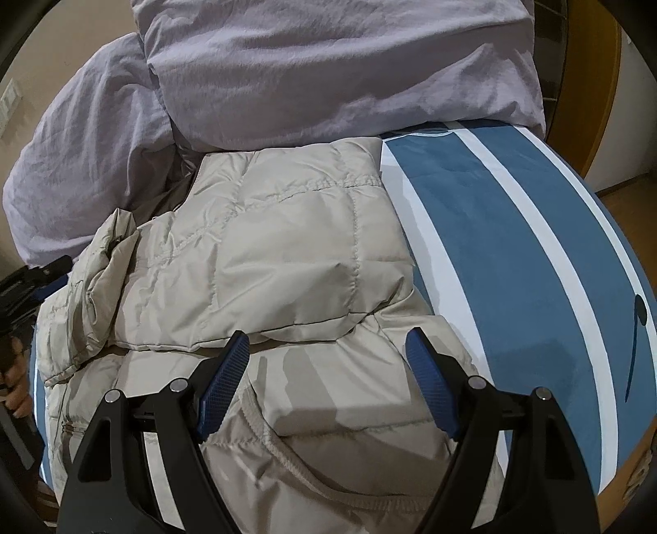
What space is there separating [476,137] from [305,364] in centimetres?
34.4

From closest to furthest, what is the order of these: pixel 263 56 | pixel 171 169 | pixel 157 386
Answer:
1. pixel 157 386
2. pixel 263 56
3. pixel 171 169

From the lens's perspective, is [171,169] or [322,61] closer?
[322,61]

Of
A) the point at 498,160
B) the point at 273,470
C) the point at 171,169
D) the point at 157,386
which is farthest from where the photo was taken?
the point at 171,169

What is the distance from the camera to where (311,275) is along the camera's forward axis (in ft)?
0.418

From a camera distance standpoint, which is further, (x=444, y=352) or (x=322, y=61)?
(x=322, y=61)

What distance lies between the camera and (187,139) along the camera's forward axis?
11.06 inches

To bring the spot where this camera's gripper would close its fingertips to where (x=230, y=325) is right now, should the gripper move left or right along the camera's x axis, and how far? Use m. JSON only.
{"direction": "left", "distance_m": 0.054}

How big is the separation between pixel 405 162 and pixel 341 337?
0.216m

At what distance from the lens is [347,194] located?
160 millimetres

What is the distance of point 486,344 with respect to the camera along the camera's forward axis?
0.149 m

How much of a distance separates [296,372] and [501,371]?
5.56 inches

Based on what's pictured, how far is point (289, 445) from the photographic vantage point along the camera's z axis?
4.33 inches

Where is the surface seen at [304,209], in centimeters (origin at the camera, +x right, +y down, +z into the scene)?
(-1.4, -3.6, 15.5)

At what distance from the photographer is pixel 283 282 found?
12.8 centimetres

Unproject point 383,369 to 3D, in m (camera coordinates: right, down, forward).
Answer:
(0.029, 0.054, 0.122)

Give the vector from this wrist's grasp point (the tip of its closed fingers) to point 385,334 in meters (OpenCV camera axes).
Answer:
(0.031, 0.001, 0.005)

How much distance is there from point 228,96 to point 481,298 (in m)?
0.327

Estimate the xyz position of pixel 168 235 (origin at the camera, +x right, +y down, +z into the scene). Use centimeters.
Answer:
(-16.6, -3.2, 22.4)

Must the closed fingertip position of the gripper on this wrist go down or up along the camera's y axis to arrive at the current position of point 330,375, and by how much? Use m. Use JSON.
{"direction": "down", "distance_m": 0.022}

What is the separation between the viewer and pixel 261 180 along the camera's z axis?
0.196 m

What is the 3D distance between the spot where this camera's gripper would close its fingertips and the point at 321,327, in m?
0.007

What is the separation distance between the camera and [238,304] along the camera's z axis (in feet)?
0.429

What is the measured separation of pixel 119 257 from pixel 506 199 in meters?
0.403

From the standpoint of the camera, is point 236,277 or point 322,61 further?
point 322,61

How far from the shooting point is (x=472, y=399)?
0.210ft
